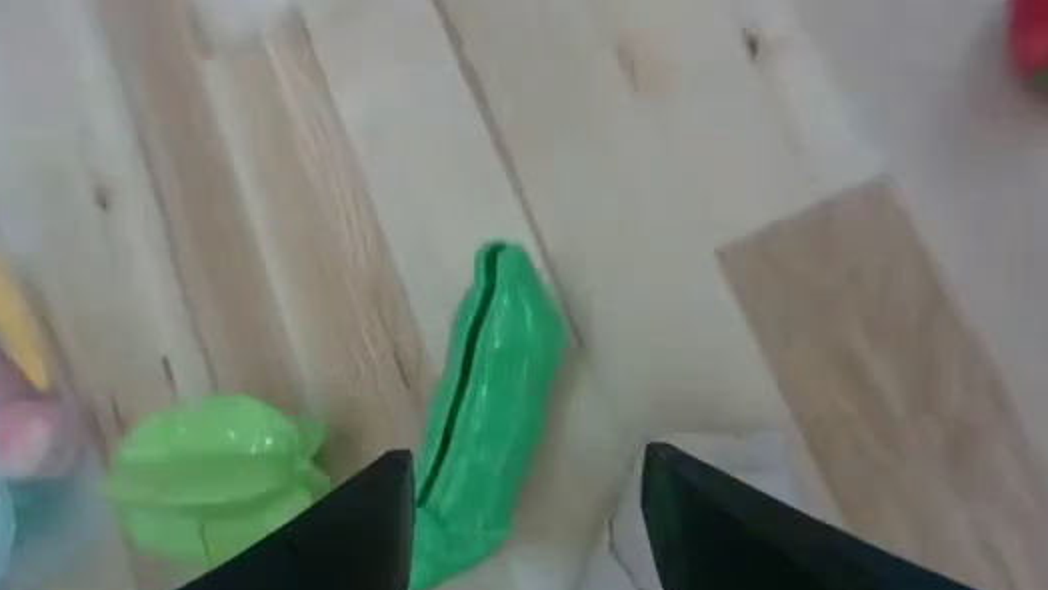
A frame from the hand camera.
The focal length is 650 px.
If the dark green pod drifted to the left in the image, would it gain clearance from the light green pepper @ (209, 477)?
no
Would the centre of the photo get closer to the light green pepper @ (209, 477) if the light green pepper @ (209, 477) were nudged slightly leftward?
no
